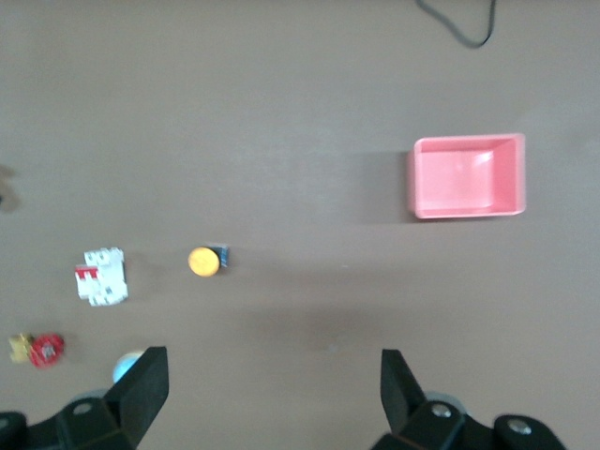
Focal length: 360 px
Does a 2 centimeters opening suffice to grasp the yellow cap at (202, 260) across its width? No.
